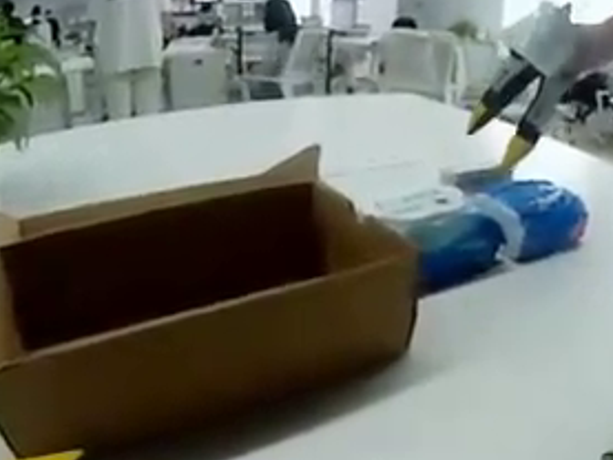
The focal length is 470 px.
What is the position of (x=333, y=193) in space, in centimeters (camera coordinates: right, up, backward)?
(2.2, 3.1, -39.8)

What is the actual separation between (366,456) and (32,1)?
7.213 metres

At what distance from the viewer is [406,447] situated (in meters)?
0.263

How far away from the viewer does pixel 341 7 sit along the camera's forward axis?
404.8 centimetres

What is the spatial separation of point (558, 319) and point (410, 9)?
23.617 feet

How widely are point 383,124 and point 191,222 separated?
713 millimetres

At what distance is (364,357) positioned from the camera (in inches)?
12.57

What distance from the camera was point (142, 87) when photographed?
274.0 centimetres

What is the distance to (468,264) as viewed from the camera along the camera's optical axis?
43.6cm

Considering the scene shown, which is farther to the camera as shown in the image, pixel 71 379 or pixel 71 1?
pixel 71 1

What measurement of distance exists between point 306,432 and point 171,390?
8.9 centimetres

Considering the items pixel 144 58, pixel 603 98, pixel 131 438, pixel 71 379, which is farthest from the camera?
pixel 603 98

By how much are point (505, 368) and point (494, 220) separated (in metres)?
0.173

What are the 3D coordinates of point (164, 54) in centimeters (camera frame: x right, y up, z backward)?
(-100.5, 123.9, -303.1)

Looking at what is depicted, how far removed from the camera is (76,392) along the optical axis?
0.736 ft

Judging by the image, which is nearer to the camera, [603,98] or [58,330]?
[58,330]

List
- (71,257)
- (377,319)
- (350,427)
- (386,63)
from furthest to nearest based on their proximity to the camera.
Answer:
(386,63) > (71,257) > (377,319) > (350,427)

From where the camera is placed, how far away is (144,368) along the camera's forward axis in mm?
240

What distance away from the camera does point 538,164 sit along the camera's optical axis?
0.793 meters

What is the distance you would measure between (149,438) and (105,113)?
115.54 inches

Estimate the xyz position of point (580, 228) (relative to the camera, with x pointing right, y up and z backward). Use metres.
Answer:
(0.330, 0.005, -0.497)

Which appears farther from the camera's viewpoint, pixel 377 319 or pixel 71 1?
pixel 71 1

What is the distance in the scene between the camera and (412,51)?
118.50 inches
